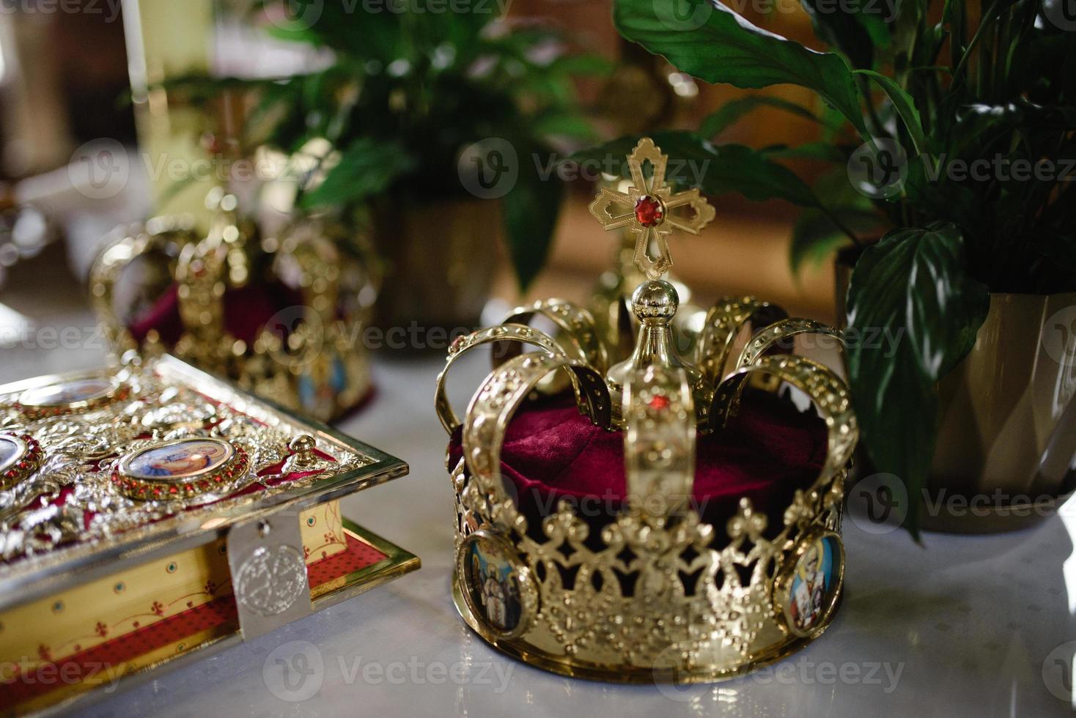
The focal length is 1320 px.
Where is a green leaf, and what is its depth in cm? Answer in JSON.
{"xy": [908, 344], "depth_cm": 60.2}
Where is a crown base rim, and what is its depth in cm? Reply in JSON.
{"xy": [629, 671], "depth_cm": 62.3}
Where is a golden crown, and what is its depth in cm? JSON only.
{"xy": [655, 530], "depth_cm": 59.8}
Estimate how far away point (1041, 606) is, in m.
0.701
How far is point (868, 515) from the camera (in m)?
0.794
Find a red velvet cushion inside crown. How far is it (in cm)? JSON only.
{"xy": [721, 459], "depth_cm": 66.3}
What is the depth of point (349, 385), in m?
0.982
